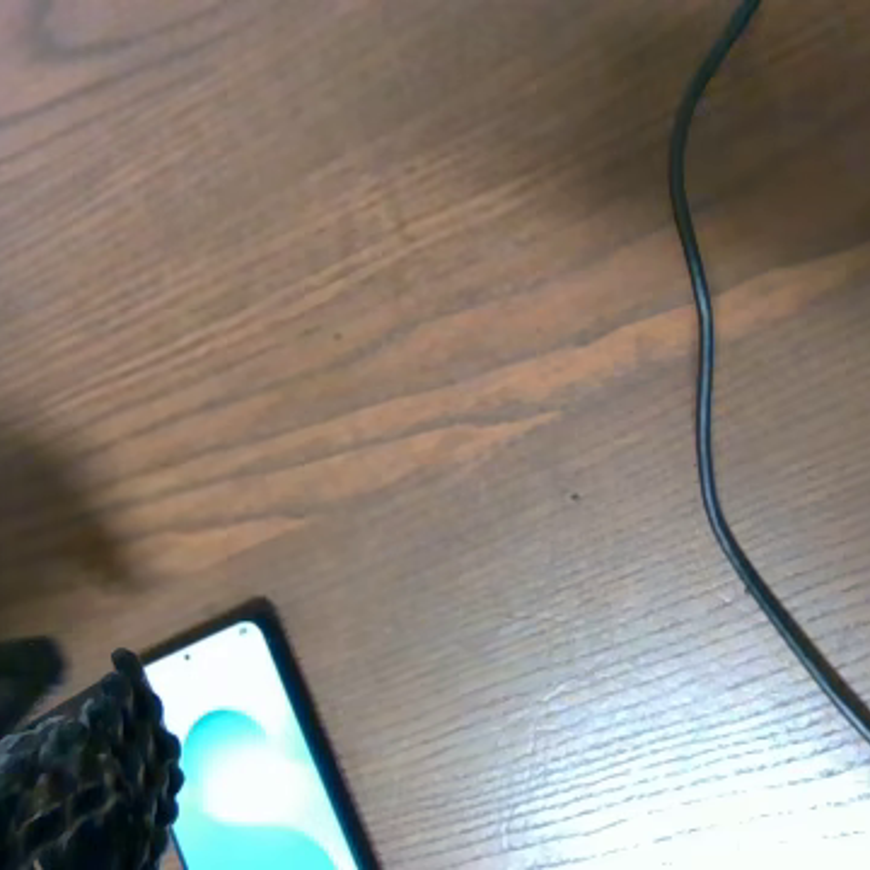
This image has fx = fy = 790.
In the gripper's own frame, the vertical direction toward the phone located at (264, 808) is down.
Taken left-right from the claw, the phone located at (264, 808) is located 10 cm to the left.
